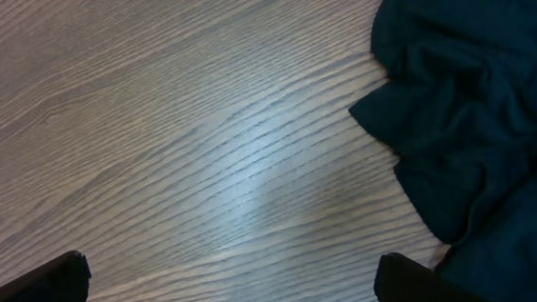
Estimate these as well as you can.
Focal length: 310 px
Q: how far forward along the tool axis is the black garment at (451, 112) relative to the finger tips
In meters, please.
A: 0.165 meters
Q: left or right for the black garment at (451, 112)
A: right
